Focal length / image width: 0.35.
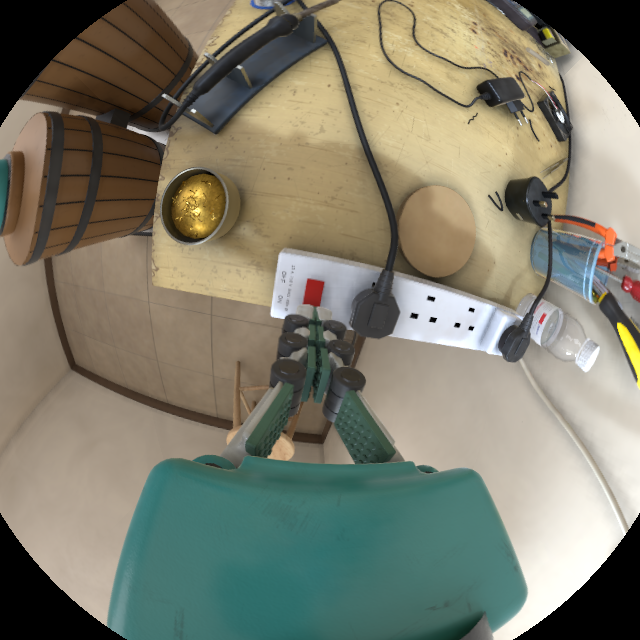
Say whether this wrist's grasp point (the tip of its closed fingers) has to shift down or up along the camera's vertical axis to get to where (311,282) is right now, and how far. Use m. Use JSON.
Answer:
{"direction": "up", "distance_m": 0.036}

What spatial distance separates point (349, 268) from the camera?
17.2cm

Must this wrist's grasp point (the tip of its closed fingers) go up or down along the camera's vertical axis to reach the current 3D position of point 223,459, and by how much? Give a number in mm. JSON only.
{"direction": "down", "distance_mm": 29}

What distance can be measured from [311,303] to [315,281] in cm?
1.8

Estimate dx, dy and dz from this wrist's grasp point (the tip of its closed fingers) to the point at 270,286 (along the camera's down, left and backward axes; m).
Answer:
(-0.039, 0.041, -0.057)

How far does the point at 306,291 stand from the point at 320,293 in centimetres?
1.1

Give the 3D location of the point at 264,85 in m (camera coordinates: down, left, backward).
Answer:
(-0.208, 0.049, -0.117)

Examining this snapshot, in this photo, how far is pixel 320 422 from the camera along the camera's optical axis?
1387mm

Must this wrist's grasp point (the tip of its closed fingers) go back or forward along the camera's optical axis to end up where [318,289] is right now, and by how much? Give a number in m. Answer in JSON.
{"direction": "forward", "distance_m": 0.026}

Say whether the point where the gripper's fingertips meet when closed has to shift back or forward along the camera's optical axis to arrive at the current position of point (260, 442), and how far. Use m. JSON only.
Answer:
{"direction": "back", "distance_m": 0.092}

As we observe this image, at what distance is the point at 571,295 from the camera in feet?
0.561

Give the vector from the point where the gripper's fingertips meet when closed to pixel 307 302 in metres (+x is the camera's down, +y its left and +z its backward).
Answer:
(-0.021, 0.005, -0.027)

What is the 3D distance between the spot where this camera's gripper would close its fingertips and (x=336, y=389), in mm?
65

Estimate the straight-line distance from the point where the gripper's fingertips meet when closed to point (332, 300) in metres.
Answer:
0.044

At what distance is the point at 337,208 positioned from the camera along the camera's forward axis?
179 mm

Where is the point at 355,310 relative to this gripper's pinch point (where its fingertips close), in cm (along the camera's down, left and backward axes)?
(-1.4, -3.1, -1.7)

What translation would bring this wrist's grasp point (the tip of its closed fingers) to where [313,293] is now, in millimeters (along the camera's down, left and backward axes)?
(-28, 0, -27)

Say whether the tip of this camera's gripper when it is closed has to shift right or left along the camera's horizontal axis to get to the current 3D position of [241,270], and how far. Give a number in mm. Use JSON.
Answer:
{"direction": "left", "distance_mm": 68}

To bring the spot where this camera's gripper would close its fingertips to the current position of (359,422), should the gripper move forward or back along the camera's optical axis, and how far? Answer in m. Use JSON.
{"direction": "back", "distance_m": 0.074}

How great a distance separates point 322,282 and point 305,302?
0.021 m
